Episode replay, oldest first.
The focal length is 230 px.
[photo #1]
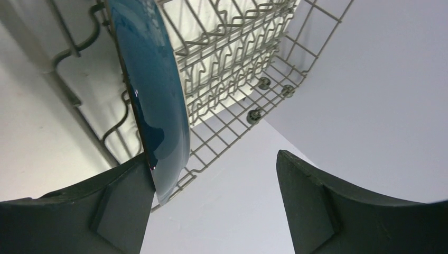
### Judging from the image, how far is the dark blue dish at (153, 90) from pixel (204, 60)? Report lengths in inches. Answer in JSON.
{"estimate_in": 10.0}

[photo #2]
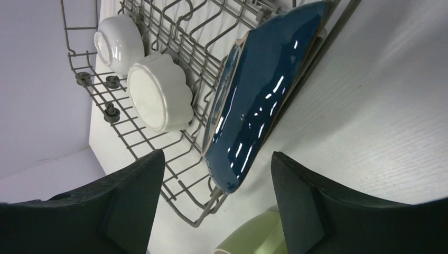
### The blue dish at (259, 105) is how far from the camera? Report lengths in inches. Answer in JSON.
{"estimate_in": 5.8}

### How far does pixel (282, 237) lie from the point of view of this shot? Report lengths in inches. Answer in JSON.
{"estimate_in": 9.7}

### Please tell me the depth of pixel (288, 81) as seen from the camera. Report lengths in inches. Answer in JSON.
{"estimate_in": 5.4}

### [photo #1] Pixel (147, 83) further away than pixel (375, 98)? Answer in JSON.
{"estimate": false}

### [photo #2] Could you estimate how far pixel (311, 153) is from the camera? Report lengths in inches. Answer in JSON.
{"estimate_in": 10.1}

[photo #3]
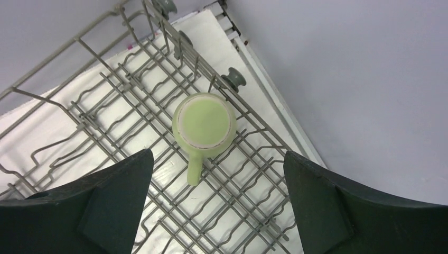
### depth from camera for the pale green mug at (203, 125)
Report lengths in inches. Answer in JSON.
{"estimate_in": 9.2}

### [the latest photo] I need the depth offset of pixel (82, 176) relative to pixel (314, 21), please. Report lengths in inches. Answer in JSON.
{"estimate_in": 2.4}

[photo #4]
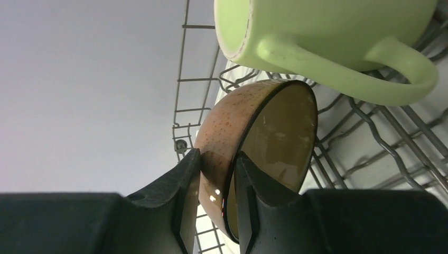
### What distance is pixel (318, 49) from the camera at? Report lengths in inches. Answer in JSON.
{"estimate_in": 4.3}

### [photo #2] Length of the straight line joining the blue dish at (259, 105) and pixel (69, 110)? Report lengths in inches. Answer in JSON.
{"estimate_in": 31.4}

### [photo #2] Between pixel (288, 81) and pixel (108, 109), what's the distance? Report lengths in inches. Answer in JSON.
{"estimate_in": 15.7}

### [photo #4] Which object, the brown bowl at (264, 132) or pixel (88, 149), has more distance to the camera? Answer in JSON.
{"estimate": "pixel (88, 149)"}

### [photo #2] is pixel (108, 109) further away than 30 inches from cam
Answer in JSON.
{"estimate": false}

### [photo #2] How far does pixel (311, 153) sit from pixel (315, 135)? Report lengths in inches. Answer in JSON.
{"estimate_in": 0.9}

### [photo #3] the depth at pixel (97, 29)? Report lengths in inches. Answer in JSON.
{"estimate_in": 10.6}

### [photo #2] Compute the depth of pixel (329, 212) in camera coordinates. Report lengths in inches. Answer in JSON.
{"estimate_in": 2.8}

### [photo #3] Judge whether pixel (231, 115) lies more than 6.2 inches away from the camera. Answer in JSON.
{"estimate": true}

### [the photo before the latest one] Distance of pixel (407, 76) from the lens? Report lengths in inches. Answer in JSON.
{"estimate_in": 7.9}

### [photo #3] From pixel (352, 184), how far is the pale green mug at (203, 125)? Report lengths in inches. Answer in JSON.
{"estimate_in": 6.5}

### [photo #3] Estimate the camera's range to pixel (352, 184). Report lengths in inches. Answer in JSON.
{"estimate_in": 3.5}

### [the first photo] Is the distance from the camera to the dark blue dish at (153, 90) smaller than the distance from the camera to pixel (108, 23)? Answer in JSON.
{"estimate": true}

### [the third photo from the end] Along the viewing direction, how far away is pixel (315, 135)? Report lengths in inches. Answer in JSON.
{"estimate_in": 9.7}

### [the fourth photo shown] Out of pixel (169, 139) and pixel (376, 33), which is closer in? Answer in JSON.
{"estimate": "pixel (376, 33)"}

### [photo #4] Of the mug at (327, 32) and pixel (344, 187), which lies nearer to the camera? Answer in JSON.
{"estimate": "mug at (327, 32)"}

